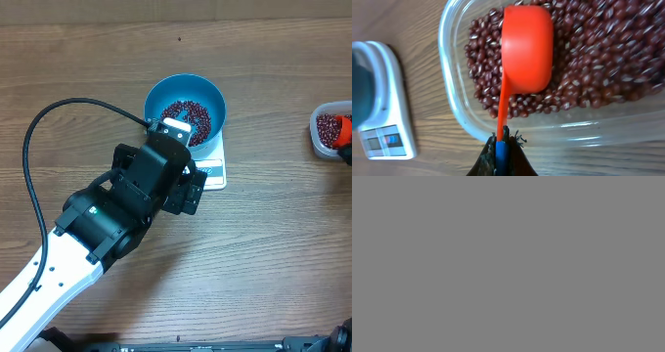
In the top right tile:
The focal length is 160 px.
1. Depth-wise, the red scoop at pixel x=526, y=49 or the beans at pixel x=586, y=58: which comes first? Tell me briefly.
The red scoop is nearer.
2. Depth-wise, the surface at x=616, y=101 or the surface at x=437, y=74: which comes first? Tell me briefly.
The surface at x=616, y=101 is nearer.
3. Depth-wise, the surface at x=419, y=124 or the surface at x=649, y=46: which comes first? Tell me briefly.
The surface at x=649, y=46 is nearer.
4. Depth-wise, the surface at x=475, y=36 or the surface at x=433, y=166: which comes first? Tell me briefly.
The surface at x=475, y=36 is nearer.
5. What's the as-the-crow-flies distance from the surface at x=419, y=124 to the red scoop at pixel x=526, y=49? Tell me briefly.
Looks like 9.8 inches.
